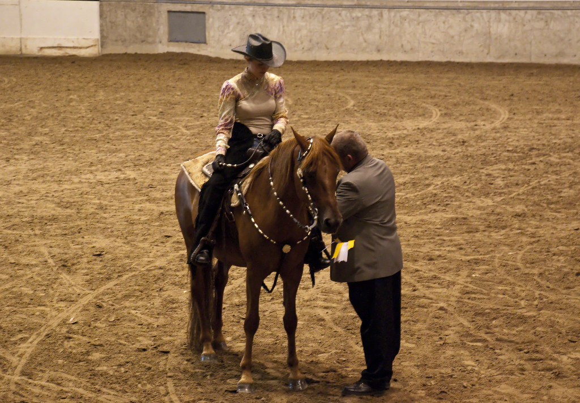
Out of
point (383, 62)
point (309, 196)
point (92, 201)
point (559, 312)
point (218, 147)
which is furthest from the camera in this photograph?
point (383, 62)

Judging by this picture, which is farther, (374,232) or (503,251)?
(503,251)

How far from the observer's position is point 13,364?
34.5 feet

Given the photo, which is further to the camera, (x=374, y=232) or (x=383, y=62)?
(x=383, y=62)

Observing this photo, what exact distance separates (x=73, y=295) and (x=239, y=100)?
420 centimetres

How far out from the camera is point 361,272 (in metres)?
9.23

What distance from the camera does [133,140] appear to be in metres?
24.7

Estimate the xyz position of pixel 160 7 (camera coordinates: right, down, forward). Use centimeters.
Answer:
(-402, -603, 3766)

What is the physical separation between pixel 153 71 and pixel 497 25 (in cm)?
1029

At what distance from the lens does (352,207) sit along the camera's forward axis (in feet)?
29.6

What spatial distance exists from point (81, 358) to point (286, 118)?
2805 mm

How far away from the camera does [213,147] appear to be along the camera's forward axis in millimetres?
23562

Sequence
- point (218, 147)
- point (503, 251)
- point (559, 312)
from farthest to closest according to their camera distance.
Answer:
point (503, 251) → point (559, 312) → point (218, 147)

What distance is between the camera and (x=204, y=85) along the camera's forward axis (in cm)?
3159

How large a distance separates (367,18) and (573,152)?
15.7 m

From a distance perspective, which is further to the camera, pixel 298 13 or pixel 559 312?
pixel 298 13

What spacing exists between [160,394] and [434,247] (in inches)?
274

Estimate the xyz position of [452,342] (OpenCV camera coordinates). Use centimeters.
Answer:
(151, 131, 1131)

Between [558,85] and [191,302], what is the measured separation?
21349mm

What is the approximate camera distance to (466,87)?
3106 centimetres

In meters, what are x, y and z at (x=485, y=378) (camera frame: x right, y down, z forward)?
(1.62, 1.47, 10.04)

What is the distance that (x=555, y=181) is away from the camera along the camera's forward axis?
20.1 m

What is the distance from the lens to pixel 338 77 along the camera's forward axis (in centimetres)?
3347
